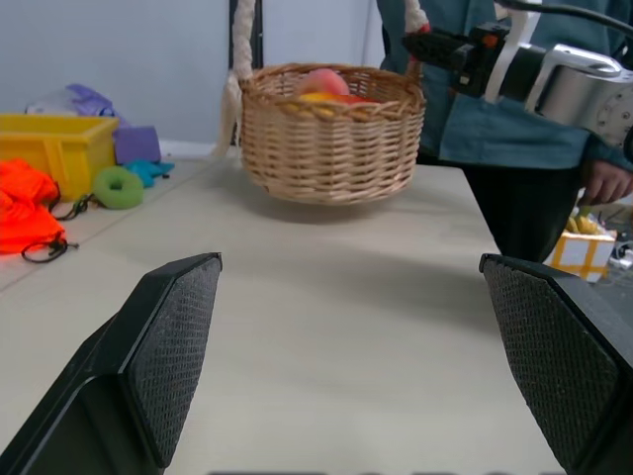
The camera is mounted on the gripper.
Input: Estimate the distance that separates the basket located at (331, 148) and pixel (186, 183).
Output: 0.250 m.
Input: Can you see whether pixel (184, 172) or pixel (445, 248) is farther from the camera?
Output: Pixel (184, 172).
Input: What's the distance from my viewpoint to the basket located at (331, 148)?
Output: 0.351 m.
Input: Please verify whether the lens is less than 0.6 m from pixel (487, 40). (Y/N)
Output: Y.
